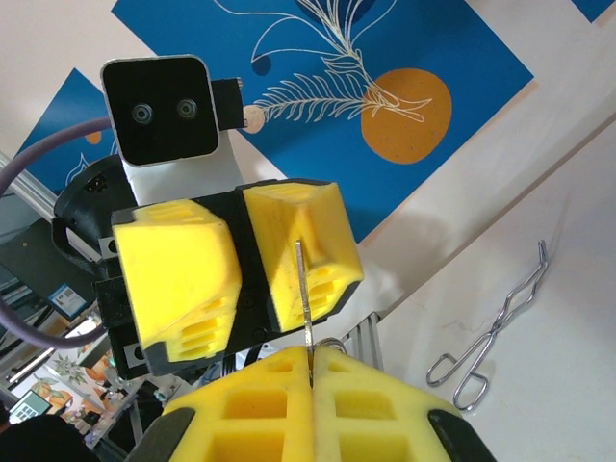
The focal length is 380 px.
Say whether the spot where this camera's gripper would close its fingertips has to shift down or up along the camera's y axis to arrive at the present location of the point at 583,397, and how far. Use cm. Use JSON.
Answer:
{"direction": "down", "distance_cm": 11.0}

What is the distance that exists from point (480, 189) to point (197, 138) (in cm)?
63.9

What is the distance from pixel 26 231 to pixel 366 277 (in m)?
0.808

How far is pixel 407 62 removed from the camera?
0.642 metres

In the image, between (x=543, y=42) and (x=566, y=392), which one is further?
(x=543, y=42)

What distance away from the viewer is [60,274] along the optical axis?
2.893 feet

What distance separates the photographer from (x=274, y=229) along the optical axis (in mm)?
125

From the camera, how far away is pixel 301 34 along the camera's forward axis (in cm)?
64.4

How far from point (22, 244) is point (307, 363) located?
104.5 centimetres

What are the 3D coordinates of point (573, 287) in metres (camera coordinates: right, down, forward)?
(0.299, 0.065, 0.417)

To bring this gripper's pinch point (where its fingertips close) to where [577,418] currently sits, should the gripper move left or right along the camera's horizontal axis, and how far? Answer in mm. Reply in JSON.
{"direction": "right", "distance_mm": 227}

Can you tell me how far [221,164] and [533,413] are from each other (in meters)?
0.362

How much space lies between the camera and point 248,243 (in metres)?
0.166

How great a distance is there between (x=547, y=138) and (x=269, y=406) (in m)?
0.751

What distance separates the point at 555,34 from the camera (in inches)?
24.03

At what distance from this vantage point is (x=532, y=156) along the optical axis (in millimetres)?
667

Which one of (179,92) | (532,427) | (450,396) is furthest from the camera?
(450,396)

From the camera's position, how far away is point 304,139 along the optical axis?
0.694 m

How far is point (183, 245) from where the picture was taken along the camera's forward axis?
91mm

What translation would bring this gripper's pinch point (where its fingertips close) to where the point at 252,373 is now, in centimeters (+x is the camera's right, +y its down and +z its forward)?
(-1.2, -0.5, -1.8)

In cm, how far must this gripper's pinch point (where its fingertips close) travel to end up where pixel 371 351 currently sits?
60.6

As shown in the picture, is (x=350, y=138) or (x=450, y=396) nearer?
(x=450, y=396)

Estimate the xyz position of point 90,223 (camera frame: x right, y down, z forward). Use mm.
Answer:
(-126, -3, 221)

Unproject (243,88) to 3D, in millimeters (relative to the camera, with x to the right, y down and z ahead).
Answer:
(-112, -255, 678)

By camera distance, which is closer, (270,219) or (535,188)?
(270,219)

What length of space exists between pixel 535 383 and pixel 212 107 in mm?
392

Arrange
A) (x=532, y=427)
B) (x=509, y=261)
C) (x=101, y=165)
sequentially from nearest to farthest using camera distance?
(x=101, y=165) < (x=532, y=427) < (x=509, y=261)
